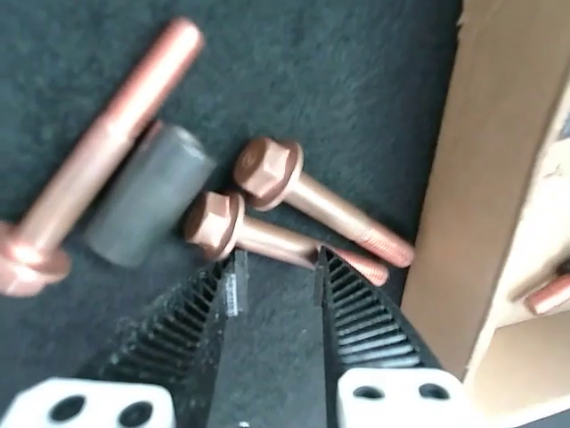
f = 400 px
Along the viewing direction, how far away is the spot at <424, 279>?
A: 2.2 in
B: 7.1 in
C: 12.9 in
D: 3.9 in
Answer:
B
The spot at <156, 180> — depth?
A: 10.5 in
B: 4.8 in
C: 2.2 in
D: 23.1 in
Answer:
B
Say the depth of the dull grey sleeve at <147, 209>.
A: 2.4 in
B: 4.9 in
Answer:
B
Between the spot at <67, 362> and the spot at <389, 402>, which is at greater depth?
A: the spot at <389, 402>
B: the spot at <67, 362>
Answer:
B
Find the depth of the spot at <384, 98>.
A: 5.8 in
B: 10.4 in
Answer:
A
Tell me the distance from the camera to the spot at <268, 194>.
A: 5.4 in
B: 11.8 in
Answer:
A
